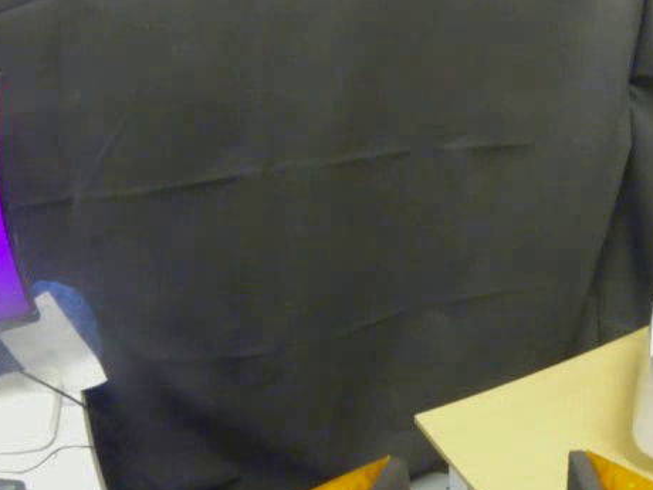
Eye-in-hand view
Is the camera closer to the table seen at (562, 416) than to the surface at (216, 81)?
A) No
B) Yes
B

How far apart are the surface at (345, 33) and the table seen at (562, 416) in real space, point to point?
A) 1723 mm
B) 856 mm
B

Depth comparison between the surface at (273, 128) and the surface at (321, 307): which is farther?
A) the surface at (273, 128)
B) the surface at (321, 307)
B

